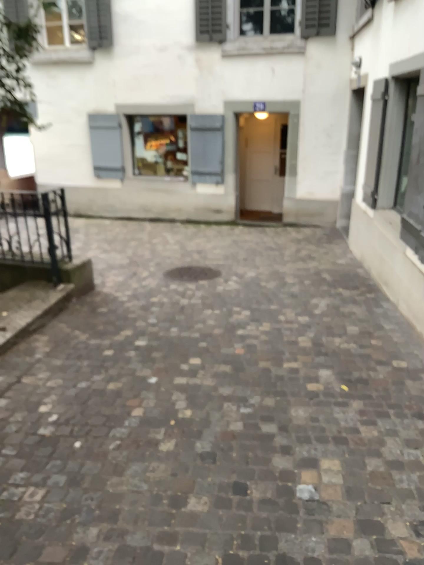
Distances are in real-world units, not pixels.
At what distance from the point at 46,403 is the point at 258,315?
6.96 feet

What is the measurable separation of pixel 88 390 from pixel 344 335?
2.06 meters

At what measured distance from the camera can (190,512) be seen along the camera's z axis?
206 centimetres

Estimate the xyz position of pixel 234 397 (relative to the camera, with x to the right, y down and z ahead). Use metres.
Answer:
(0.14, 0.76, 3.00)

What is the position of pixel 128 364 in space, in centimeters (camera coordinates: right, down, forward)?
(-61, 65, 352)

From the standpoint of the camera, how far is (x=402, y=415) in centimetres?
270

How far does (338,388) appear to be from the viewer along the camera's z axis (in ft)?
9.94

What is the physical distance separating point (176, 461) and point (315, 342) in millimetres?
1772

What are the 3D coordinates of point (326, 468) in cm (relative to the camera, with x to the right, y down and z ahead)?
(55, 92, 228)

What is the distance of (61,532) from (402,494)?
4.81 feet

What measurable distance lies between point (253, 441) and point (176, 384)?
0.83m

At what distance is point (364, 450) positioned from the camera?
2.40 meters

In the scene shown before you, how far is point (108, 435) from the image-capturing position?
2645 mm

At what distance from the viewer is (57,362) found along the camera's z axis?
358 centimetres

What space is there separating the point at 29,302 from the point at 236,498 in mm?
3305

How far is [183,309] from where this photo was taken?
15.4 ft

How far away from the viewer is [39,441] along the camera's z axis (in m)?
2.61

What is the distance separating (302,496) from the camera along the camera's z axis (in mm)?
2107
